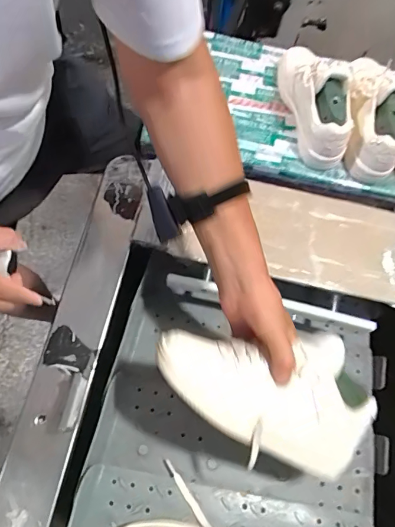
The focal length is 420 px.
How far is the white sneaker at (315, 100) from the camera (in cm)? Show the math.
Edges: (308, 49), (317, 170)
True size across the view ~ 23.4 cm
Size in the image = sqrt((317 - 308)**2 + (170 - 49)**2) = 121 px
Distance = focal length * true size / size in the image = 420 * 23.4 / 121 = 81.2 cm
